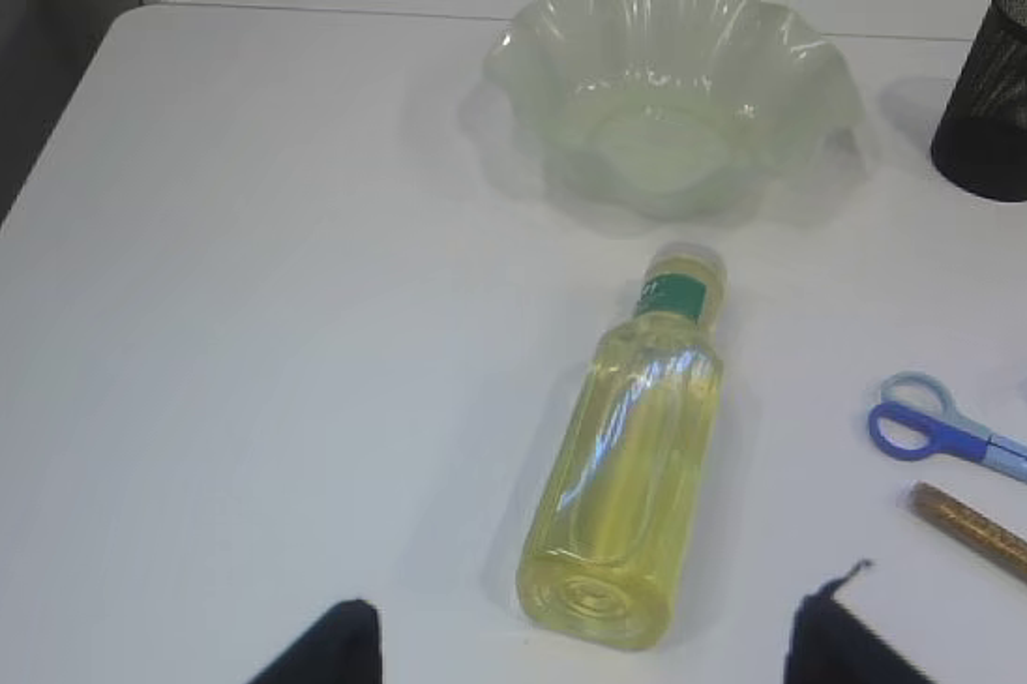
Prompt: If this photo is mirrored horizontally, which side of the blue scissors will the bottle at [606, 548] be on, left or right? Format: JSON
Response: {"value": "right"}

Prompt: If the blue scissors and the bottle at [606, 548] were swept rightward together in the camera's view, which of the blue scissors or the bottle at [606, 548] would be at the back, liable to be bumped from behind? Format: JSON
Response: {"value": "the bottle"}

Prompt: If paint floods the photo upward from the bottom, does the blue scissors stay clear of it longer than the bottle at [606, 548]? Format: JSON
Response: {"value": "yes"}

